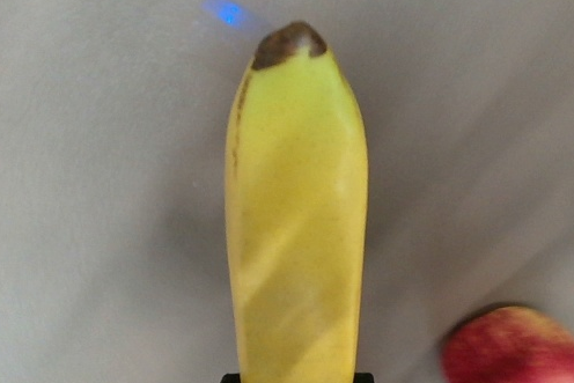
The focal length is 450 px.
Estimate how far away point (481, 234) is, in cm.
20.9
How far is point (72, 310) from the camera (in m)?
0.191
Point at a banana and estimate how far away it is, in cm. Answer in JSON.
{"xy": [295, 148], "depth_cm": 11.1}
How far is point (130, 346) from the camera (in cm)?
20.3
